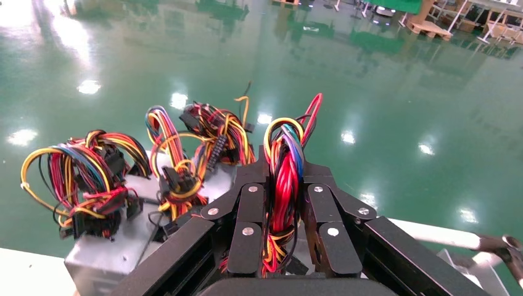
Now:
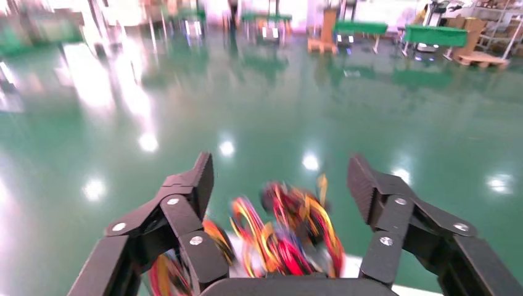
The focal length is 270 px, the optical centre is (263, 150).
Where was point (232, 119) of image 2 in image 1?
[185, 67]
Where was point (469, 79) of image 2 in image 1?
[417, 48]
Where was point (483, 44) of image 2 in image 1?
[434, 15]
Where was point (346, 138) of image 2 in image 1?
[301, 95]
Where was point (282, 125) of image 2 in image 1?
[238, 77]
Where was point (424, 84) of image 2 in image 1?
[379, 48]
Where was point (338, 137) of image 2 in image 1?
[293, 93]
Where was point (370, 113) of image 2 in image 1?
[325, 72]
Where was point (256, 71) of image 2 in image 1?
[214, 17]
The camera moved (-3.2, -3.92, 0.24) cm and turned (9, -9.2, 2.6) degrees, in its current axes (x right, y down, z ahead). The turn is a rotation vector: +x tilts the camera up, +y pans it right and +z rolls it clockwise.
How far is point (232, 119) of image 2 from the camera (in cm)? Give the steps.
Match in image 1: (185, 67)
Lens distortion: small
Without the rotation = (185, 67) rotated by (-9, 9.2, -2.6) degrees = (230, 116)
Disparity in y = 116 - 119 = -3 px, too small to triangulate
Depth ≈ 286.0 cm
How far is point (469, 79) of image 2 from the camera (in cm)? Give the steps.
Match in image 1: (417, 48)
Lens distortion: small
Without the rotation = (417, 48) rotated by (-9, 9.2, -2.6) degrees = (466, 78)
Disparity in x = 466 - 469 = -3 px, too small to triangulate
Depth ≈ 428.6 cm
